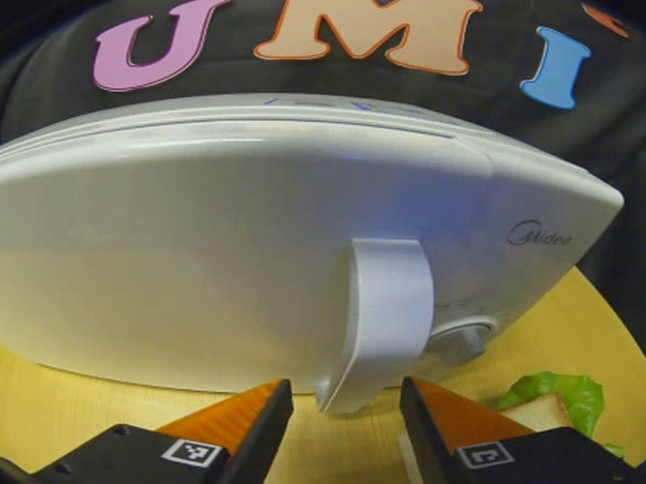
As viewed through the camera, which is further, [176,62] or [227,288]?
[176,62]

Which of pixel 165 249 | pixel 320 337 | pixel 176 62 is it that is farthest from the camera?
pixel 176 62

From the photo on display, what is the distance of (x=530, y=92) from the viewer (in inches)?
15.95

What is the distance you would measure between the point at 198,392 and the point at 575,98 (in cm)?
72.3

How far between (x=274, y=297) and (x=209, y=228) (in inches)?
1.72

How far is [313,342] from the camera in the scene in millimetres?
149

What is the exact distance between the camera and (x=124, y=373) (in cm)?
17.6

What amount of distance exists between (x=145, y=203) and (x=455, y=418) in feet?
0.444

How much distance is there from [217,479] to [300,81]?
0.506 m

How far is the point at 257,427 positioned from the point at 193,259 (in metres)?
0.072

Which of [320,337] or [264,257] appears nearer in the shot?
[264,257]

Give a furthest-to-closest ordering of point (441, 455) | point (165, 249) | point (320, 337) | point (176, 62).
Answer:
1. point (176, 62)
2. point (320, 337)
3. point (165, 249)
4. point (441, 455)

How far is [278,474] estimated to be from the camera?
0.499 ft

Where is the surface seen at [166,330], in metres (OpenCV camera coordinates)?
(-0.080, 0.048, 0.136)

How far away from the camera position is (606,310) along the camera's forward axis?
0.317 m

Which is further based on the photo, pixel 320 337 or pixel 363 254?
pixel 320 337

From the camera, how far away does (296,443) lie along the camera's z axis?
0.574ft

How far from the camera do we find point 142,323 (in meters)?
0.131

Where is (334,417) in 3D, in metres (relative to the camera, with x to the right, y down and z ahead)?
(0.006, 0.146, 0.194)

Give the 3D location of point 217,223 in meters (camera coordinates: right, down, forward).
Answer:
(-0.034, -0.007, 0.094)

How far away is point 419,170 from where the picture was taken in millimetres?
86

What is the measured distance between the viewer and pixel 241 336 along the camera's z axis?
0.464 ft

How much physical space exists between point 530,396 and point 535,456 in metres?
0.143
